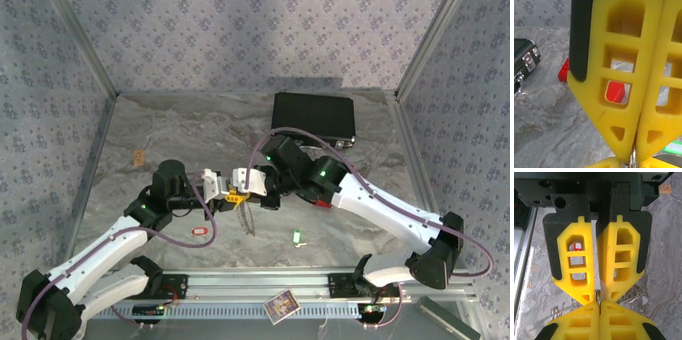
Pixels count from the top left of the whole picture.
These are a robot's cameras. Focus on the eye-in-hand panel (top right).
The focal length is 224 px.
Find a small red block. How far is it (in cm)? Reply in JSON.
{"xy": [563, 69], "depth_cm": 49.9}
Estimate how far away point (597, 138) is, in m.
0.378
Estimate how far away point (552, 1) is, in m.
0.752
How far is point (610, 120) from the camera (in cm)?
7.5
